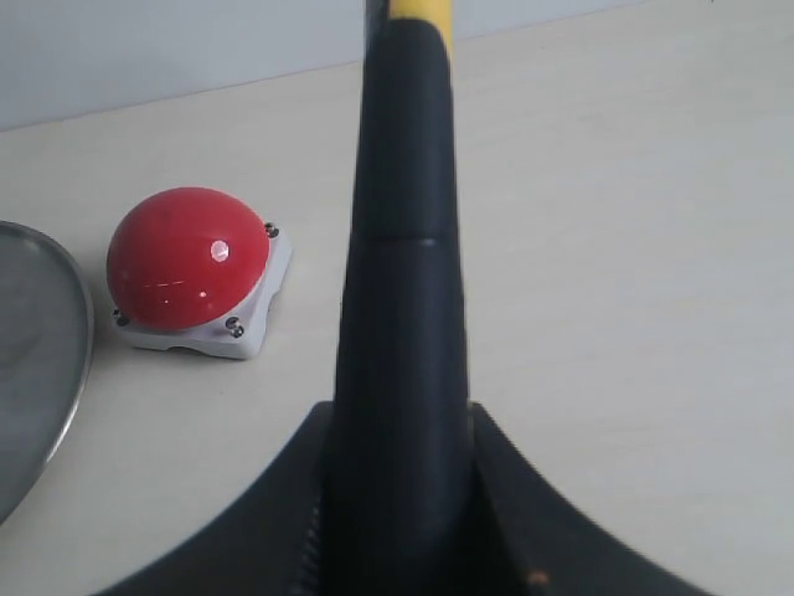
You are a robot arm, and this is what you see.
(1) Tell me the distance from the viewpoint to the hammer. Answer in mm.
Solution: 91mm, roughly.
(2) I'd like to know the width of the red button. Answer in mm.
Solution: Somewhere near 97mm.
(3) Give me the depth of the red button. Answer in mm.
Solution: Estimated at 325mm.
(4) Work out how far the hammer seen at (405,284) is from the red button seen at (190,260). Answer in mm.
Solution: Around 259mm.
